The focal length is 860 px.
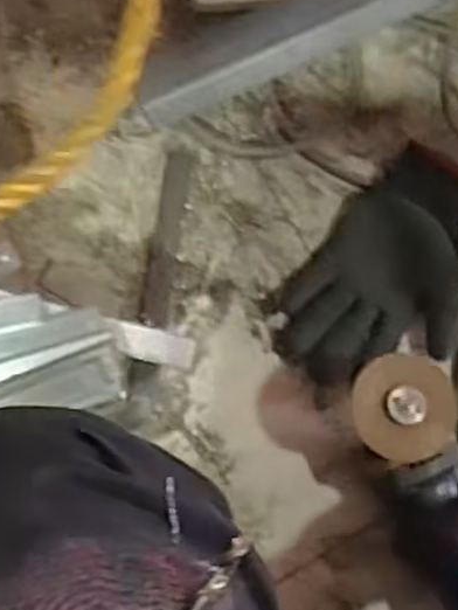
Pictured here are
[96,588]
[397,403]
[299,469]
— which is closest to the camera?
[96,588]

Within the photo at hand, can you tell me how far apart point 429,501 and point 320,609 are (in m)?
0.131

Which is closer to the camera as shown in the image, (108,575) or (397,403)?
(108,575)

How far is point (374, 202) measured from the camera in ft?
2.433

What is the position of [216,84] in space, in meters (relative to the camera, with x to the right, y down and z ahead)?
(-0.008, -0.152, 0.607)

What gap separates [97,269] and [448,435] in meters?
0.335

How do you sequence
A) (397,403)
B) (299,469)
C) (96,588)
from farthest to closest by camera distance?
(299,469), (397,403), (96,588)

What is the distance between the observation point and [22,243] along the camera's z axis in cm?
77.2

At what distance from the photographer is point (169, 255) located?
0.773m

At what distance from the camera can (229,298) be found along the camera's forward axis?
76.3 centimetres

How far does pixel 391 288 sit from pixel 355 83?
0.201m

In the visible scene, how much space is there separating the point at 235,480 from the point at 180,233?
0.733 ft

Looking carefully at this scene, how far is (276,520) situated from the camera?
723 millimetres

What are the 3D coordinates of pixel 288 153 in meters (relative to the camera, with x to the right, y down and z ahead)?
(0.054, -0.136, 0.787)

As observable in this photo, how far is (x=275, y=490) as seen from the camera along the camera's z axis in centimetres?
72.9

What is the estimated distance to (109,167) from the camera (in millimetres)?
791

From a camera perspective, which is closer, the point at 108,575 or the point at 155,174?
the point at 108,575

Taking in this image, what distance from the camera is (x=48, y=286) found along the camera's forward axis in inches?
30.04

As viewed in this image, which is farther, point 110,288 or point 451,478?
point 110,288

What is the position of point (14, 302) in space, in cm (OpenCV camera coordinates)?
(-16.1, -0.1, 66.5)

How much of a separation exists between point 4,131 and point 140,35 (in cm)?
60.2

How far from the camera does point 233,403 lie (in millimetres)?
747

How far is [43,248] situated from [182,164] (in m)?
0.144
